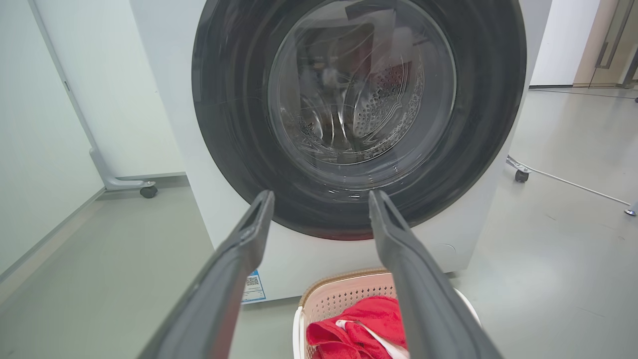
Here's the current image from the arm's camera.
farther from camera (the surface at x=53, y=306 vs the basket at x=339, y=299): the surface at x=53, y=306
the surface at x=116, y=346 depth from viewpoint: 535 millimetres
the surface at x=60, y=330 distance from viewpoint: 560 millimetres
